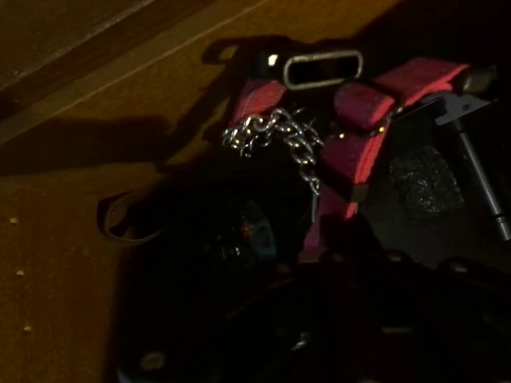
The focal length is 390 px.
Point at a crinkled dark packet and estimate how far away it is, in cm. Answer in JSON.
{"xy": [424, 184], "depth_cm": 44.0}
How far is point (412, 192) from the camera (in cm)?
44.8
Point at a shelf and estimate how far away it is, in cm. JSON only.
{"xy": [179, 68], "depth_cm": 18.5}
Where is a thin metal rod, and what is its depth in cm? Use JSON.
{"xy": [483, 176], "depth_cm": 40.7}
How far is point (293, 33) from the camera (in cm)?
18.5
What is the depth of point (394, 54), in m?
0.23
